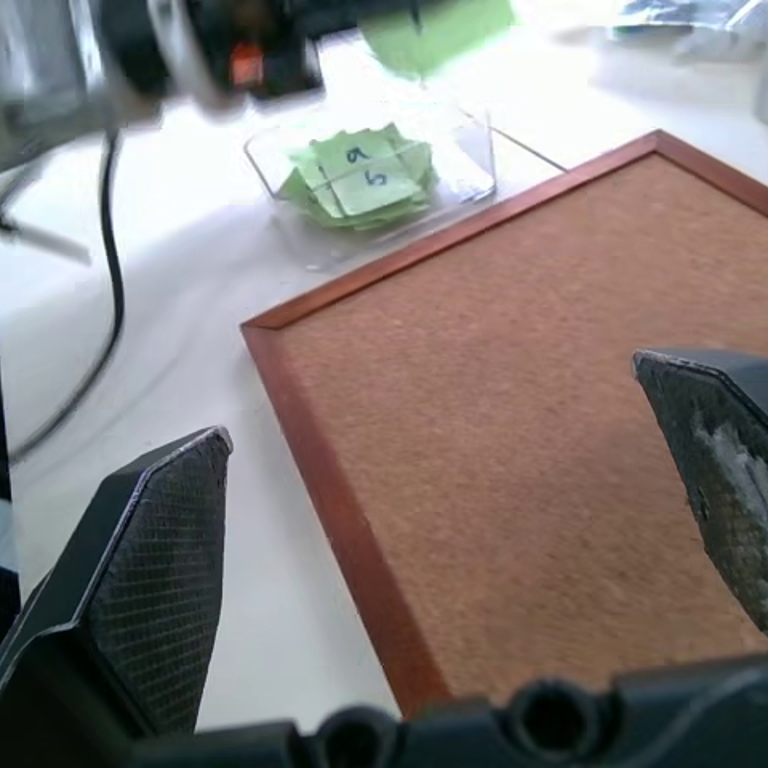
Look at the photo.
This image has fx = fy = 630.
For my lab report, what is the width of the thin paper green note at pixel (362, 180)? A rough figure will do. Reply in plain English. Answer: The estimated width of the thin paper green note at pixel (362, 180) is 0.10 m.
